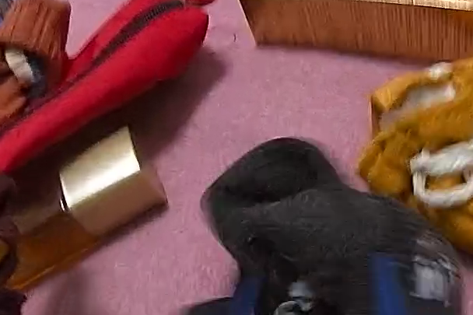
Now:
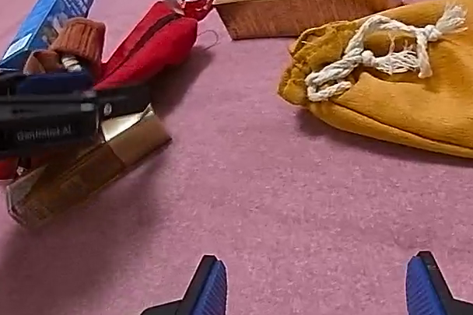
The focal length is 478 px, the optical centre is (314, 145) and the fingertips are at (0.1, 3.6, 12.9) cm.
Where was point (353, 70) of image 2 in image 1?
out of view
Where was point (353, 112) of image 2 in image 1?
out of view
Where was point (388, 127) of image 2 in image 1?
out of view
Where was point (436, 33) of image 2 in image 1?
out of view
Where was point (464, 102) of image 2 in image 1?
out of view
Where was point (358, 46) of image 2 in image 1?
out of view
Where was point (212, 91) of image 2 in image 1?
[229, 128]
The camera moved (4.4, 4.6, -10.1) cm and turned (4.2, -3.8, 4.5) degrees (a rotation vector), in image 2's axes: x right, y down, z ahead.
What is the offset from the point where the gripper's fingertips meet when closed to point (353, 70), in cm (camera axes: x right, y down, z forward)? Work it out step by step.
Match in image 1: out of view, so can't triangulate
Depth ≈ 23.5 cm
Right of the camera = (x - centre x) × depth / focal length = (353 - 314) × 23.5 / 478 = 1.9 cm
Down from the camera = (y - centre y) × depth / focal length = (70 - 145) × 23.5 / 478 = -3.7 cm
From the fingertips = (right, down, depth) - fingertips = (1.9, -3.7, 23.5) - (0.1, 3.6, 12.9) = (1.8, -7.3, 10.6) cm
Between the fingers? no
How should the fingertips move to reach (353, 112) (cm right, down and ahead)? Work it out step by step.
Match in image 1: out of view, so can't triangulate
Depth ≈ 23.0 cm
Right of the camera = (x - centre x) × depth / focal length = (353 - 314) × 23.0 / 478 = 1.9 cm
Down from the camera = (y - centre y) × depth / focal length = (112 - 145) × 23.0 / 478 = -1.6 cm
From the fingertips = (right, down, depth) - fingertips = (1.9, -1.6, 23.0) - (0.1, 3.6, 12.9) = (1.8, -5.2, 10.1) cm
Between the fingers? no
